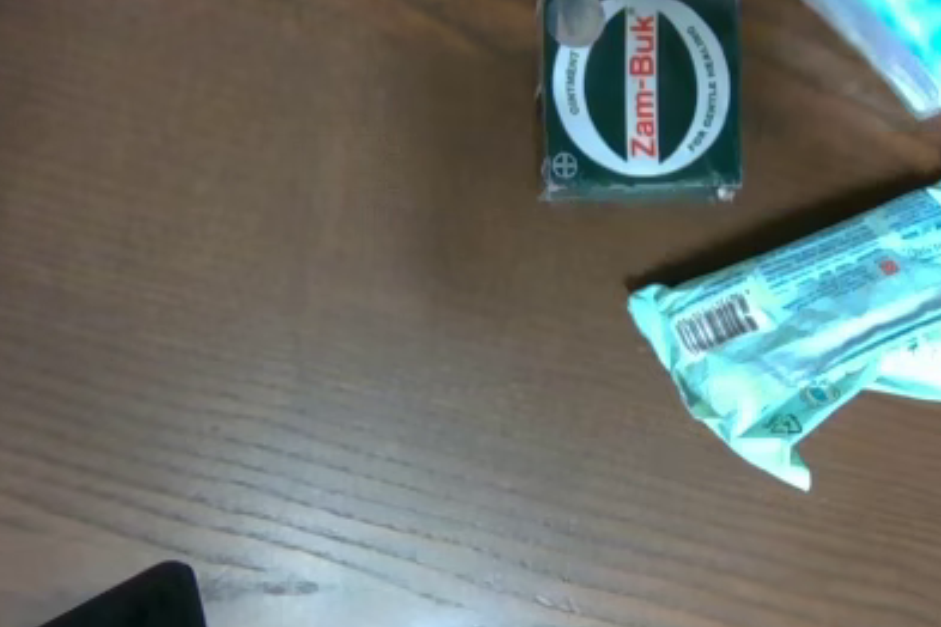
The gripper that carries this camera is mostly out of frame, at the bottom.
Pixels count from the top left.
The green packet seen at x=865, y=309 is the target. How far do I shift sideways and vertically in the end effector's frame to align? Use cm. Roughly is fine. 9 centimeters right / 3 centimeters down
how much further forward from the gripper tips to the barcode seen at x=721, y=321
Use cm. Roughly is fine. around 15 centimeters
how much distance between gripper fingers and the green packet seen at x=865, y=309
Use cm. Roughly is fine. around 18 centimeters
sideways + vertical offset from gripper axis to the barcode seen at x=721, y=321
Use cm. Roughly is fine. 5 centimeters right / 3 centimeters down
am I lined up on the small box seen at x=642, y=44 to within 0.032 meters no
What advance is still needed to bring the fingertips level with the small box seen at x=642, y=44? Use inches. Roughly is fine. around 7 inches
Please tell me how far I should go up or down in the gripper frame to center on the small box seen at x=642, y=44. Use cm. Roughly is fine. 5 centimeters up
